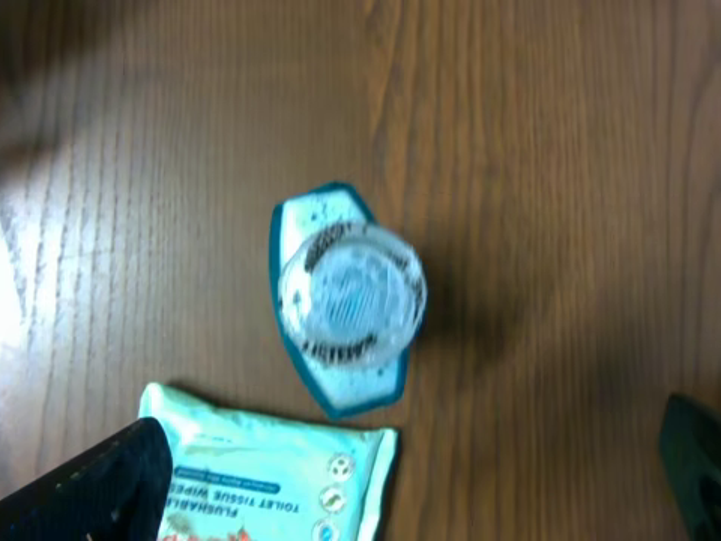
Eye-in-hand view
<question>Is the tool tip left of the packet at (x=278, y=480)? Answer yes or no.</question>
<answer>No</answer>
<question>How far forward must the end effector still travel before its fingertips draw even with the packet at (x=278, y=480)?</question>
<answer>Close to 10.1cm.</answer>
